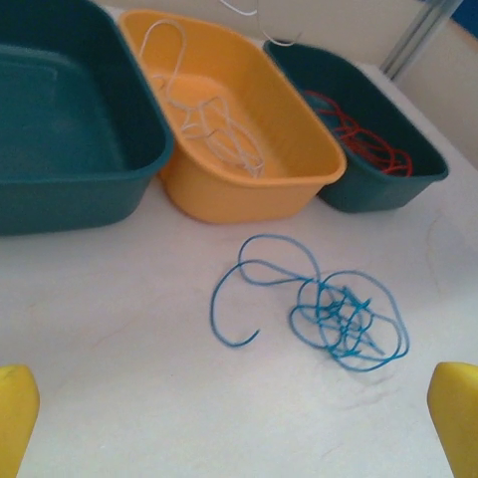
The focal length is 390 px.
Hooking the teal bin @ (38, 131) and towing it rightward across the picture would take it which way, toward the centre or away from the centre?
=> toward the centre
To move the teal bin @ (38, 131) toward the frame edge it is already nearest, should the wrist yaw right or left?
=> right
